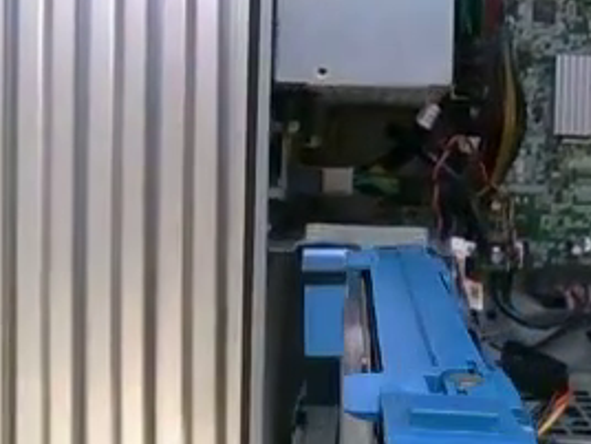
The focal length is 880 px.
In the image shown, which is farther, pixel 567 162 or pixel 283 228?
pixel 567 162

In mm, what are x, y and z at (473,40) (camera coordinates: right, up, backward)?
(81, 82, -390)

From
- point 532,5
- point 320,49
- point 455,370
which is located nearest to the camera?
point 455,370

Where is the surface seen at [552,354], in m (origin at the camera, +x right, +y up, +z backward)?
(0.138, -0.071, -0.465)

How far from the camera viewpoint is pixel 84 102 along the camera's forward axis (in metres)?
0.49

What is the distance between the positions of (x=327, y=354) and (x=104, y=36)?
247 millimetres

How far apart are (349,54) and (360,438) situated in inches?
8.27

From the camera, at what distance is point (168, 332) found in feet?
1.61

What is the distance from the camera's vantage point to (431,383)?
0.12 meters

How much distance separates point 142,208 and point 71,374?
0.328 feet

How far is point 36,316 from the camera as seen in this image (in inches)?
19.45

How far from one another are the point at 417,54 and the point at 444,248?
113 mm

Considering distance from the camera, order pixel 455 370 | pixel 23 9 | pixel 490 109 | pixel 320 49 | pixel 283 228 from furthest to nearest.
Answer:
pixel 23 9 > pixel 490 109 > pixel 283 228 > pixel 320 49 > pixel 455 370

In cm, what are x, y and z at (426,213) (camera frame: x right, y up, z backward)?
(5.7, 0.4, -37.5)

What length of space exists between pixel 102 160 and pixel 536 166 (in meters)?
0.23

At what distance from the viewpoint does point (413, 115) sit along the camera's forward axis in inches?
16.01

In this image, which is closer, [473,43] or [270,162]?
[270,162]

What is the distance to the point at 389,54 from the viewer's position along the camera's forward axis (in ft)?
1.00

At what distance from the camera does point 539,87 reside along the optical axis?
1.456ft

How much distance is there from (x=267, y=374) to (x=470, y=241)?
5.29 inches

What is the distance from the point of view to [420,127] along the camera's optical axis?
1.340 feet

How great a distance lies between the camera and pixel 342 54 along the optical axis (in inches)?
12.05

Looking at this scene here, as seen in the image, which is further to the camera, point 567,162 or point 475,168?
point 567,162
